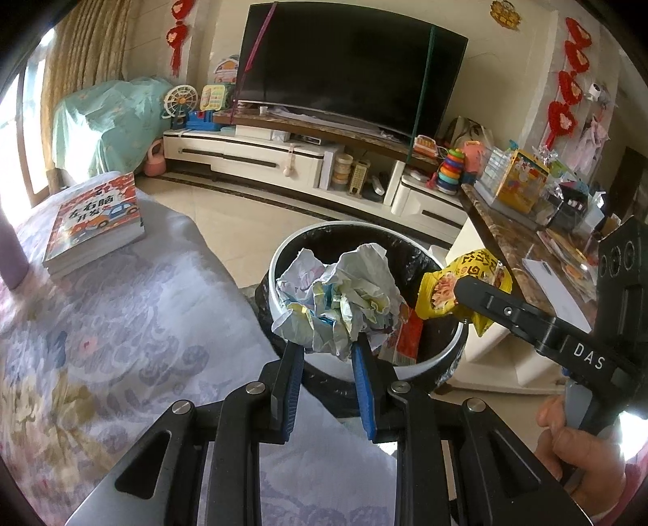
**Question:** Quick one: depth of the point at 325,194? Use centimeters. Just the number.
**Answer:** 123.4

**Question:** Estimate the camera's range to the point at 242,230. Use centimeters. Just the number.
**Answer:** 107.2

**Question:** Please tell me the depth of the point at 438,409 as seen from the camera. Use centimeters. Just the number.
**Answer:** 6.8

